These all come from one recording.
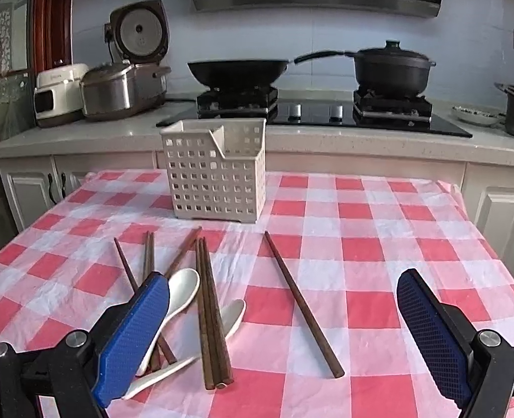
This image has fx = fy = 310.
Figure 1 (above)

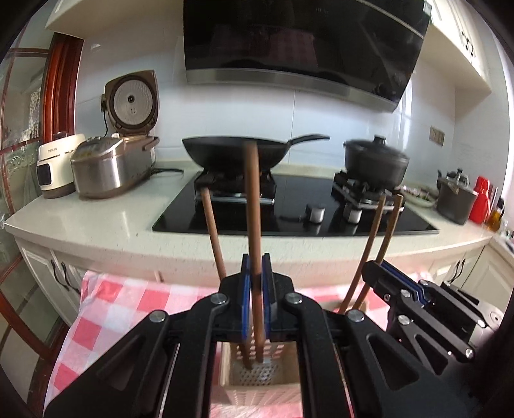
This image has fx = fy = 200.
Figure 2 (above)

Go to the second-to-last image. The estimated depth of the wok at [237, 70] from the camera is 30.2 inches.
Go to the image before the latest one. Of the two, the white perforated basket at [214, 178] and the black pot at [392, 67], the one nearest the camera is the white perforated basket.
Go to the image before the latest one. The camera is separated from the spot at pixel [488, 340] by 2.4 inches.
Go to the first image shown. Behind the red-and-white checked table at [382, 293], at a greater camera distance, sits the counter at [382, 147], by 10.6 inches.
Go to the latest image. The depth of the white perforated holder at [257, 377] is 8.1 inches.
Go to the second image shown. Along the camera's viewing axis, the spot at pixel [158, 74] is 24.9 inches out.
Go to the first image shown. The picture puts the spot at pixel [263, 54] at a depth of 42.9 inches.
